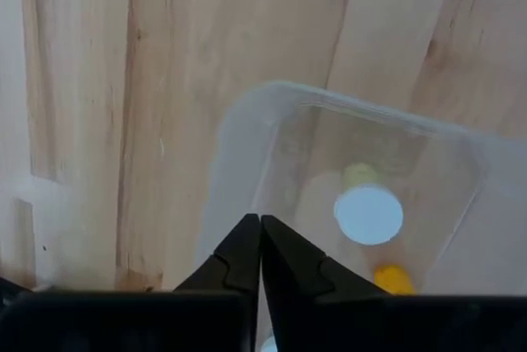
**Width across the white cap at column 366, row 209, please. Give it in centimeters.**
about 2.7 centimeters

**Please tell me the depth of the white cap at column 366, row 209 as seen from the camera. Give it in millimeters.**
about 139 millimeters

